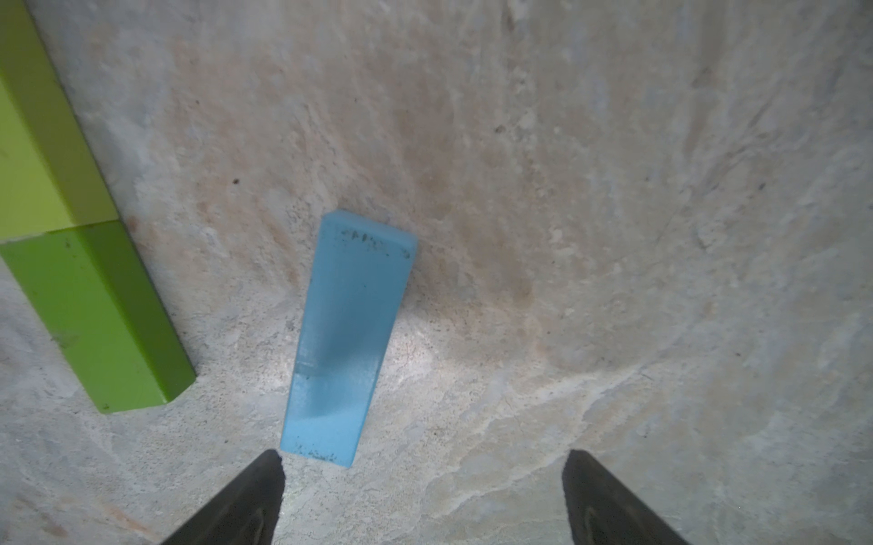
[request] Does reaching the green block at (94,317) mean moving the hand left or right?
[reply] left
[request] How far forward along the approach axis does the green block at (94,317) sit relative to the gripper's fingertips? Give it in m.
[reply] 0.02 m
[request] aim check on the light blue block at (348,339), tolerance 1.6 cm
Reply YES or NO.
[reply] NO
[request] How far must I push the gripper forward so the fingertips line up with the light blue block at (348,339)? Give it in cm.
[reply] 2 cm
